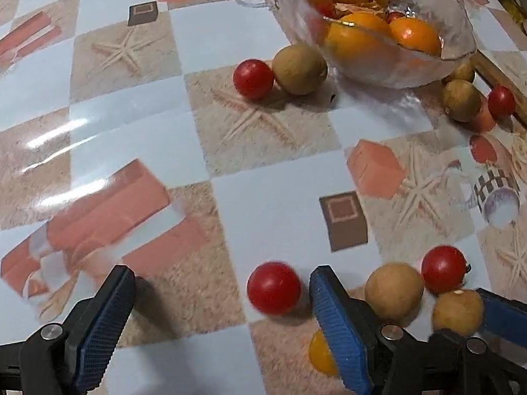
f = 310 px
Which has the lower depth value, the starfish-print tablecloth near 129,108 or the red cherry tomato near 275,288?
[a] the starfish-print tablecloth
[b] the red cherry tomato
b
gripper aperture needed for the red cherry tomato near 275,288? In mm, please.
20mm
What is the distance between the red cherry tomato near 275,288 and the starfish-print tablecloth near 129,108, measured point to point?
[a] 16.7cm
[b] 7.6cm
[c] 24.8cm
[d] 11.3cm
d
